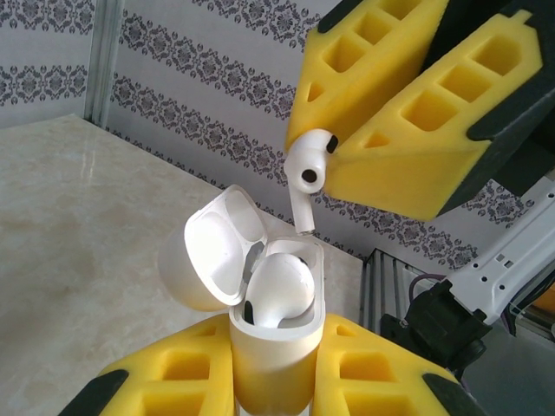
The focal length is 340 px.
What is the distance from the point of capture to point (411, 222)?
2.350 ft

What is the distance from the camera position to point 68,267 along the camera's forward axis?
0.419 metres

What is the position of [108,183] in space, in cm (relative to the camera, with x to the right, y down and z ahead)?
(-28.5, -4.8, 59.4)

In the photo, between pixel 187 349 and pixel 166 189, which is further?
pixel 166 189

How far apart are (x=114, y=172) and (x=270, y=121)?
32.3cm

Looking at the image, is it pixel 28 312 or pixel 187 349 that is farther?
pixel 28 312

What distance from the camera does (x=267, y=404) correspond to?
0.246ft

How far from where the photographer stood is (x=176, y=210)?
1.976ft

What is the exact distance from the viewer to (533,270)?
36.6cm

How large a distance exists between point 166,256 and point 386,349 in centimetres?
5.1

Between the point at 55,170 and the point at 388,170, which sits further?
the point at 55,170

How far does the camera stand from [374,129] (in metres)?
0.089

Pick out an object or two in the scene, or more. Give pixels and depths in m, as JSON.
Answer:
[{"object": "seated earbud", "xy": [279, 290], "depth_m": 0.074}, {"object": "glossy white charging case", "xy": [276, 364], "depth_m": 0.070}]

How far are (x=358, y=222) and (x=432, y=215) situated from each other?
0.665 m

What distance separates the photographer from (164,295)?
440 mm

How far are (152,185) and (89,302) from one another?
0.952 feet

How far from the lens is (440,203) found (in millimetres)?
95

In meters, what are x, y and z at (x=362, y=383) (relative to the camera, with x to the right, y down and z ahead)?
(0.016, 0.031, 0.060)
